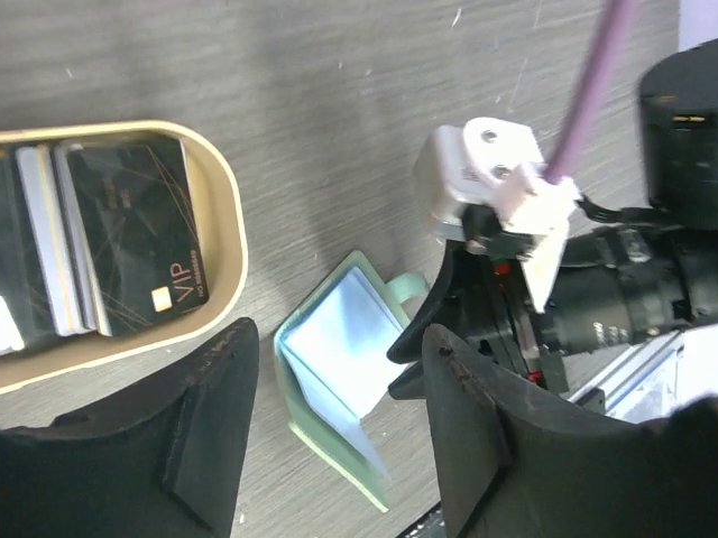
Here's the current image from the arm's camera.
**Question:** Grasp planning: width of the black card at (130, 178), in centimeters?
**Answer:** Looks like 4.9cm.

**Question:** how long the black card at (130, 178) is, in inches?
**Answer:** close to 3.3in

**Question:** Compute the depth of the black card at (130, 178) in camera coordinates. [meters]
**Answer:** It's 0.218m away.

